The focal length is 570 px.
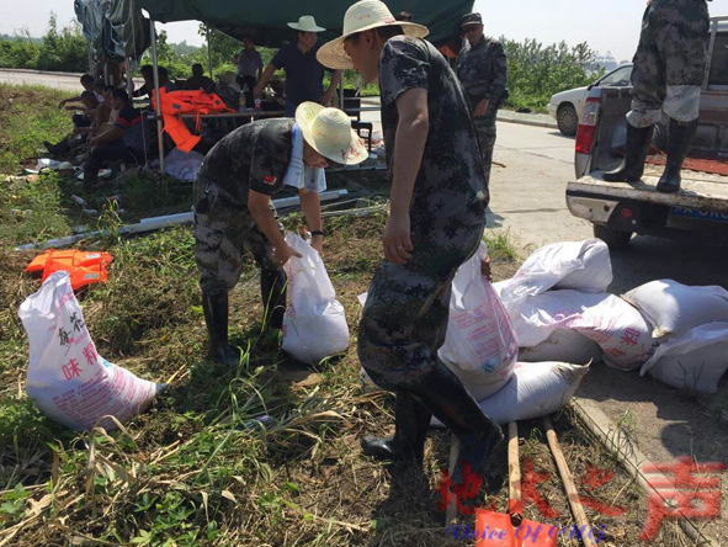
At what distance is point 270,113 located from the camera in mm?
7719

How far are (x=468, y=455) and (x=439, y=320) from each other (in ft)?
1.79

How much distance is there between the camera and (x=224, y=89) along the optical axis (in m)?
8.15

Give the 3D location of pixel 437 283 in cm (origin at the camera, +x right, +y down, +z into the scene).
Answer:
(26, 4, 201)

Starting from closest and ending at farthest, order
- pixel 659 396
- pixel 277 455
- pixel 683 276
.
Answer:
1. pixel 277 455
2. pixel 659 396
3. pixel 683 276

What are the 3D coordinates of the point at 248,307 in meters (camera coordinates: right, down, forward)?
(-0.80, 0.23, 3.92)

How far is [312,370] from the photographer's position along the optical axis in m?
3.19

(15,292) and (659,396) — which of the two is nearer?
(659,396)

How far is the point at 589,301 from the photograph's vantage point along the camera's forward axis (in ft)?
10.3

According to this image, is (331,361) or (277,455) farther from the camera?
(331,361)

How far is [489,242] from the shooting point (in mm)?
5001

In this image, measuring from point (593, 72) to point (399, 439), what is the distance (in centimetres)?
2510

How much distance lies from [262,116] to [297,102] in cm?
96

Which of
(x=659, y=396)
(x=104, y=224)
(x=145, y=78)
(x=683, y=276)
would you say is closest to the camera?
(x=659, y=396)

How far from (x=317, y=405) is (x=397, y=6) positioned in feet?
20.5

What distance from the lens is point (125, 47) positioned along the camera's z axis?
7.61m

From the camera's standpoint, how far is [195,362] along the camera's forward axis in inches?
123

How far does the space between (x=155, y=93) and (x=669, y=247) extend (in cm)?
571

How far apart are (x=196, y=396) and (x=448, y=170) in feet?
5.50

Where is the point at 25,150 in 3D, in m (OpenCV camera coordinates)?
(-5.57, -2.01, 9.25)

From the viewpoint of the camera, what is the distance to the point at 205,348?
3276 mm

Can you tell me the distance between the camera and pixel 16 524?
74.2 inches

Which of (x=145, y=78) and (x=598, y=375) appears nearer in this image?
(x=598, y=375)
